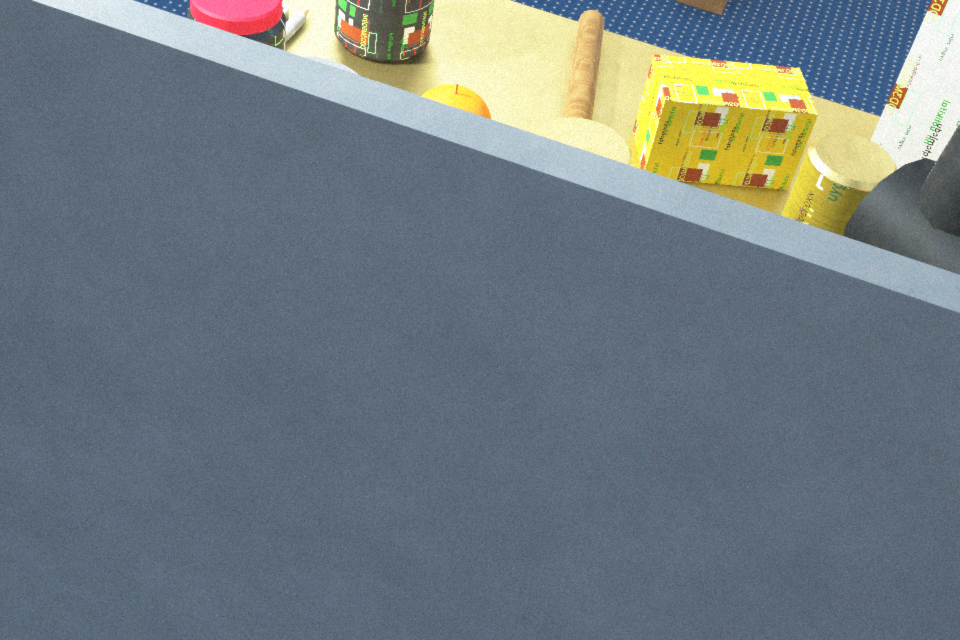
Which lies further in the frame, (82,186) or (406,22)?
(406,22)

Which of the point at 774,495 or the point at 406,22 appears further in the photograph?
the point at 406,22

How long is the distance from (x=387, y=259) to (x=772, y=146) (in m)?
0.614

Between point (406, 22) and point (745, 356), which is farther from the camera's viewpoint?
point (406, 22)

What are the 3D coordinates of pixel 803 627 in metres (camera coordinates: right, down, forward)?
(0.140, 0.134, 0.526)

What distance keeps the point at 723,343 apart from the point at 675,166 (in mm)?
598

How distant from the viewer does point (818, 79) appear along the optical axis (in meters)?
2.858

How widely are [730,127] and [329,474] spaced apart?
54.8cm

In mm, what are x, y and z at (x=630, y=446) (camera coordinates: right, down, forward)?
(61, 51, 492)

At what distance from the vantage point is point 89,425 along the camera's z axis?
0.626 m

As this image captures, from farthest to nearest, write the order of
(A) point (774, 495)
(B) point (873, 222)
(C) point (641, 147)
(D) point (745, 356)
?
(C) point (641, 147) → (B) point (873, 222) → (A) point (774, 495) → (D) point (745, 356)

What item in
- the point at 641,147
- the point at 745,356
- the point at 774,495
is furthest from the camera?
the point at 641,147

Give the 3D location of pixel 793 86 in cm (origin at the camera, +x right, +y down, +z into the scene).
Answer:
(26.1, -19.5, 100.9)

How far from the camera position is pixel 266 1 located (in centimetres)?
93.9

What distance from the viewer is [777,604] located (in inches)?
20.55

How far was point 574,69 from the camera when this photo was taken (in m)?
1.093

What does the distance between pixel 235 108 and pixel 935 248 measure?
40.9cm

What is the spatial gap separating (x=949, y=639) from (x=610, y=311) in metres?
0.203

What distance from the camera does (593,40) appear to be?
1124mm

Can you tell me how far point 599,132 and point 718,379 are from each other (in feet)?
1.551

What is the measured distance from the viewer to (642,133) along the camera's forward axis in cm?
103.6

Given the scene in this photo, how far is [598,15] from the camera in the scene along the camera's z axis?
3.800 ft

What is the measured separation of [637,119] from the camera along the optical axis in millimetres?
1057
